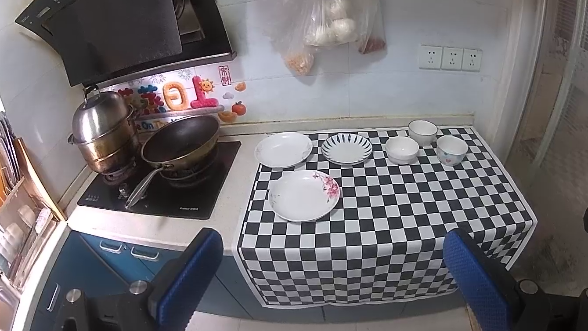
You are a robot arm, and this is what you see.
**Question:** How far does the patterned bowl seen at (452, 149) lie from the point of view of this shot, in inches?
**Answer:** Close to 35.9 in.

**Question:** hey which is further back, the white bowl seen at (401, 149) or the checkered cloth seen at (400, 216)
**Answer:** Looks like the white bowl.

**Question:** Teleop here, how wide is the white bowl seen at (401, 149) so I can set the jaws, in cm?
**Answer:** Close to 12.0 cm.

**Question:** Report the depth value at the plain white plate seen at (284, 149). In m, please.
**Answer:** It's 0.988 m away.

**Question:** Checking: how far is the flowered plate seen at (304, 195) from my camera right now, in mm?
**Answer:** About 795 mm from the camera.

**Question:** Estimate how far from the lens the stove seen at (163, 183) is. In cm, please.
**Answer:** That's 83.5 cm.

